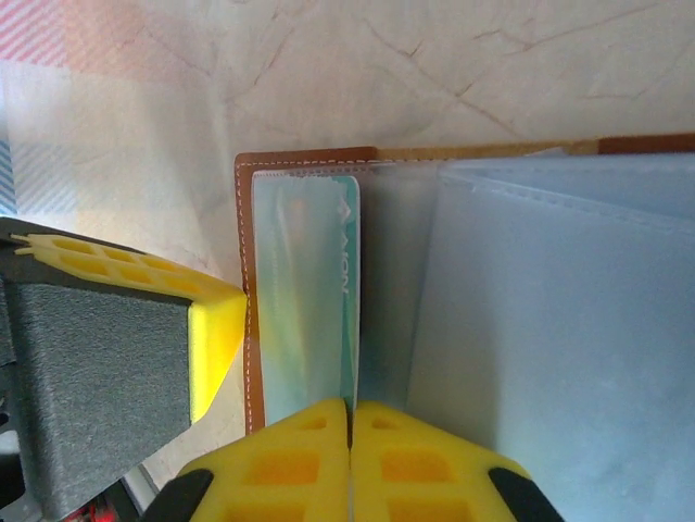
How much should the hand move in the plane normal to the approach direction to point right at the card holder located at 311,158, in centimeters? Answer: Move 1 cm left and 5 cm up.
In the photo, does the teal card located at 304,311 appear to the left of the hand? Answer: yes
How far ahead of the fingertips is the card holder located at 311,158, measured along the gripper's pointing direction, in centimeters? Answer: Still 4 cm.
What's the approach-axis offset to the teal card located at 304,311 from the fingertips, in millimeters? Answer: 31 mm or so.
